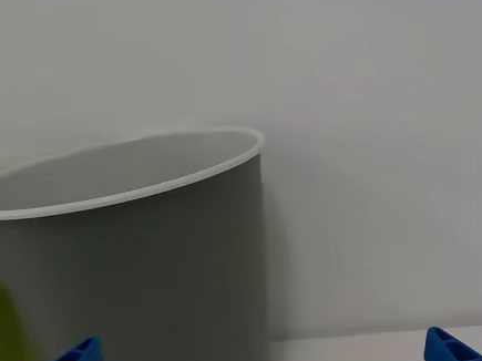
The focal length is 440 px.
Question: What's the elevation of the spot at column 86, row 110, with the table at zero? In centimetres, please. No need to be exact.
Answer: About 26cm

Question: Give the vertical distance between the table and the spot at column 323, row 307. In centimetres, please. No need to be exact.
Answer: About 3cm

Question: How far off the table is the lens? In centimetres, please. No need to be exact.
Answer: About 28cm

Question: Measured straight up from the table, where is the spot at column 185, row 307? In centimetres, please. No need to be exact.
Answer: About 15cm

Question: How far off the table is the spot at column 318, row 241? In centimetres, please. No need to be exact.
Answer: About 11cm

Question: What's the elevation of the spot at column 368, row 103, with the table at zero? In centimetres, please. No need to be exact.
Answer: About 23cm

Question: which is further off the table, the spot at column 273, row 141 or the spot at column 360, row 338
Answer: The spot at column 273, row 141

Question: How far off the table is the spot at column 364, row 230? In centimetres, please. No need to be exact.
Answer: About 12cm

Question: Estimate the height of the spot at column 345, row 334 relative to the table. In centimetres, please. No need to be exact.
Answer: About 0cm

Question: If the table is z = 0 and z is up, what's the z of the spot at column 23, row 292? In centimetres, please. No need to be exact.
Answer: About 18cm

